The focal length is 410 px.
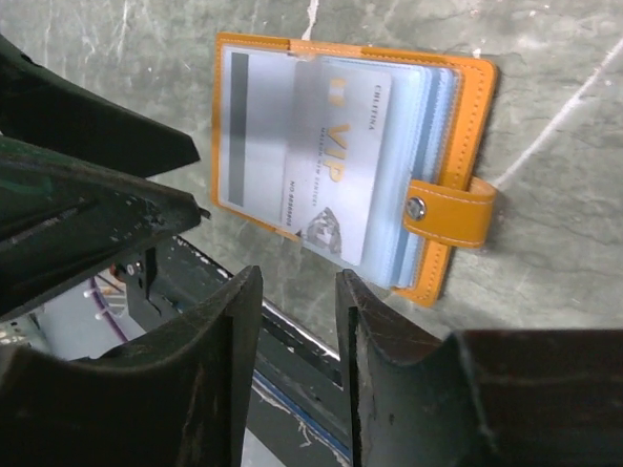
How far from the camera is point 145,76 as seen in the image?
0.30 m

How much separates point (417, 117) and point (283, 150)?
7.8 centimetres

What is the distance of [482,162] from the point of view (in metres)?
0.16

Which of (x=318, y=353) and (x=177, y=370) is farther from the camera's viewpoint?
(x=318, y=353)

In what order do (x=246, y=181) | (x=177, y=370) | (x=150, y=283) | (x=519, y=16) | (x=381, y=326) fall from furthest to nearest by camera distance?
(x=150, y=283), (x=246, y=181), (x=519, y=16), (x=381, y=326), (x=177, y=370)

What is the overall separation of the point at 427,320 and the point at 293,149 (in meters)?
0.10

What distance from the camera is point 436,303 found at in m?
0.19

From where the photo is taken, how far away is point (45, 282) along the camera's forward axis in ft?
0.47

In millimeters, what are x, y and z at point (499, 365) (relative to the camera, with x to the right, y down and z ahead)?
(15, 10, 32)

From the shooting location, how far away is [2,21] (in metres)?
0.48

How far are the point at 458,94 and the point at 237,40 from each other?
0.13 m

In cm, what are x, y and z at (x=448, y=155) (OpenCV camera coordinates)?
(5.3, -3.0, 15.9)

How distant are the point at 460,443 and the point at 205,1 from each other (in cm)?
26.5

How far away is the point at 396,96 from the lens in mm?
159

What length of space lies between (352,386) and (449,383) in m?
0.08

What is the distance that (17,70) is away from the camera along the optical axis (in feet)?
0.56

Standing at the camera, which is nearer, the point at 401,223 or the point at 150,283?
the point at 401,223

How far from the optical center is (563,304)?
0.15 meters

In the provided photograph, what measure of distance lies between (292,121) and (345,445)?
19.1 cm

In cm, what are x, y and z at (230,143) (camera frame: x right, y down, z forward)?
(-4.7, -5.2, 23.8)

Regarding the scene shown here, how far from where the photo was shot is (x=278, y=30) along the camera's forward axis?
20.8 cm

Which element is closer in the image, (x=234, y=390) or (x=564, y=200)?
(x=234, y=390)

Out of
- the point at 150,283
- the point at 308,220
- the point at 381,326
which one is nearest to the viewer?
the point at 381,326
